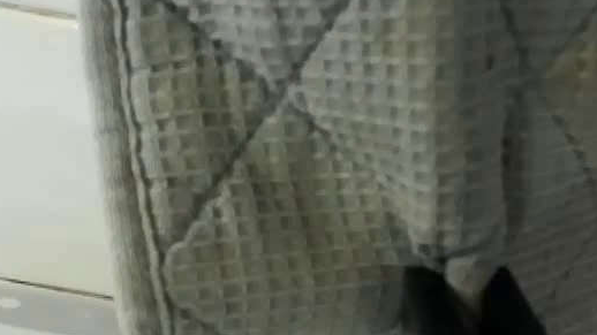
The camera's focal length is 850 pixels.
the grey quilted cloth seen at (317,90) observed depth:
15.9 cm
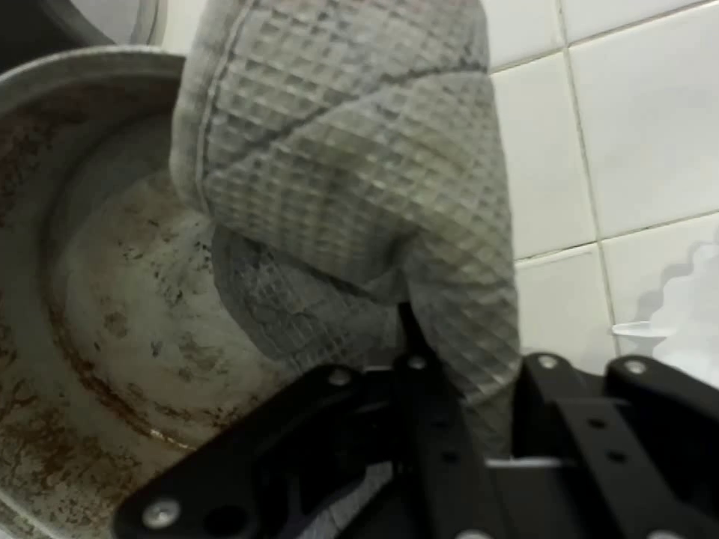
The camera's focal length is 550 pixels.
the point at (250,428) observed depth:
10.3 cm
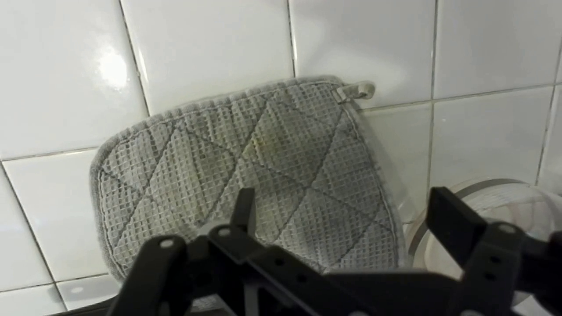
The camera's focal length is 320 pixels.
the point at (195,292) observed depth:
11.4 cm
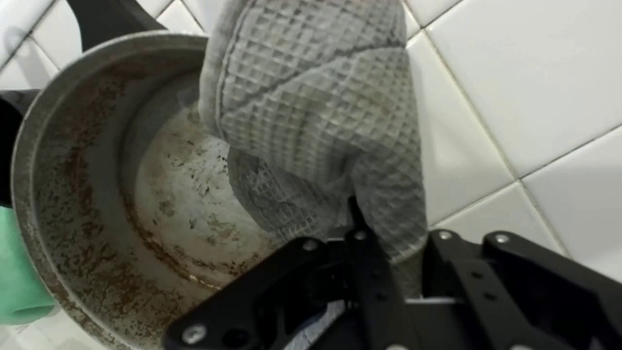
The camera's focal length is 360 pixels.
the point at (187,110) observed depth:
18.9 cm
